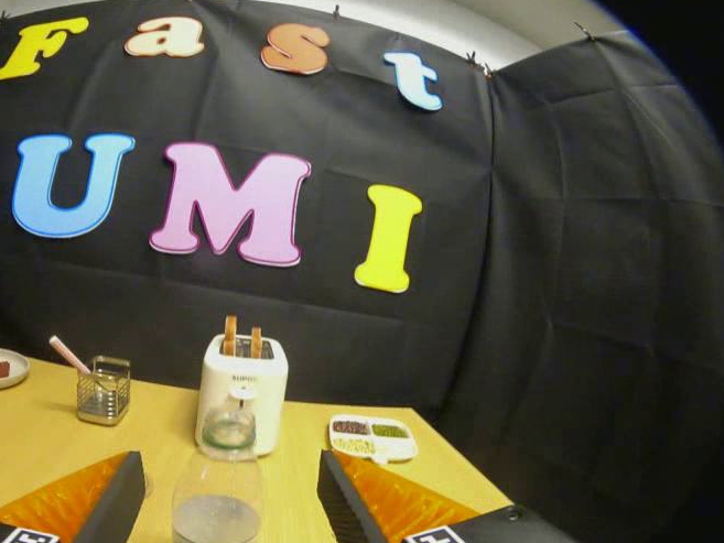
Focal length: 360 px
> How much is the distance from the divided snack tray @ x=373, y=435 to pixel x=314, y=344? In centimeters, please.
30.2 centimetres
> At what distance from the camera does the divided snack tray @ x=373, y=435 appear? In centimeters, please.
55.8 centimetres
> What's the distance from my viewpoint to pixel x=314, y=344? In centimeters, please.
79.5 centimetres
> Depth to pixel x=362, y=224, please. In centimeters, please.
85.6 centimetres
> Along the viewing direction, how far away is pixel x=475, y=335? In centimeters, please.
97.0 centimetres
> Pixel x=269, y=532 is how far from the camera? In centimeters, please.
26.6 centimetres
